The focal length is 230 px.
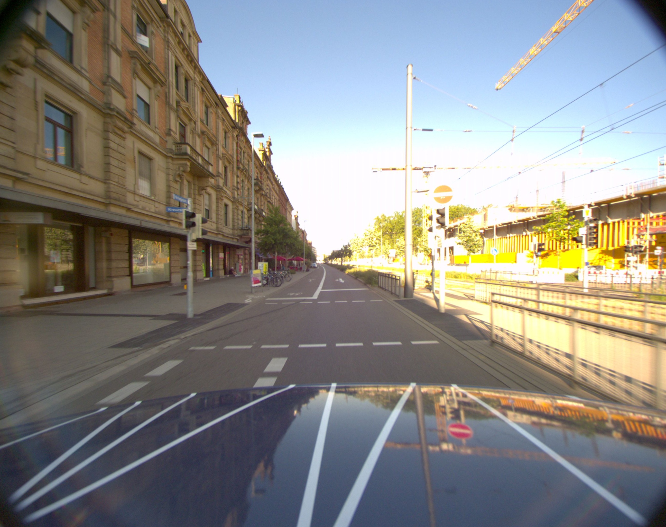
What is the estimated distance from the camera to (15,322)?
21.3ft

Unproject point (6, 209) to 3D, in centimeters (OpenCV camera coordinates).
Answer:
(-902, -156, 644)

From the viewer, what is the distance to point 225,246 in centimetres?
2332

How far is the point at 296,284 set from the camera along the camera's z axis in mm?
19555

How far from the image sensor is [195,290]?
13935mm

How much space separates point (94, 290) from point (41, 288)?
221 centimetres

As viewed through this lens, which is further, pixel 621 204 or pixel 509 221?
pixel 509 221

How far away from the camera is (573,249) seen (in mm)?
24066

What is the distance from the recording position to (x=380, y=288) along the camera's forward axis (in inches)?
519

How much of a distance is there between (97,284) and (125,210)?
3655mm

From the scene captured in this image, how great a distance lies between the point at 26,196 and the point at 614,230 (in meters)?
40.5

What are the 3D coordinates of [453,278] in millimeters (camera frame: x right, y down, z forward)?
(10952, 1082, 21434)

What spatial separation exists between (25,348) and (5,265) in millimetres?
4630

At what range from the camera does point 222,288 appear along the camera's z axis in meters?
15.3

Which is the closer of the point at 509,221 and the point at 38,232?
the point at 38,232

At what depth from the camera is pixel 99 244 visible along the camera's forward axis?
1036cm

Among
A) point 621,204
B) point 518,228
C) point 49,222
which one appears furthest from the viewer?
point 518,228

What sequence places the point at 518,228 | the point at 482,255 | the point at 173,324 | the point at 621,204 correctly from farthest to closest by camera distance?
1. the point at 518,228
2. the point at 482,255
3. the point at 621,204
4. the point at 173,324

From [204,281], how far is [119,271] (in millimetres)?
7998

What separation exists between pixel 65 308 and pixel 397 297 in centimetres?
1223

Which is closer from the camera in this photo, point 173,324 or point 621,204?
point 173,324

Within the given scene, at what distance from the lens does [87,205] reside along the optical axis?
975 cm

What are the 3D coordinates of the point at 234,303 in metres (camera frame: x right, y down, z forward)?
(-4.32, 1.62, 10.09)
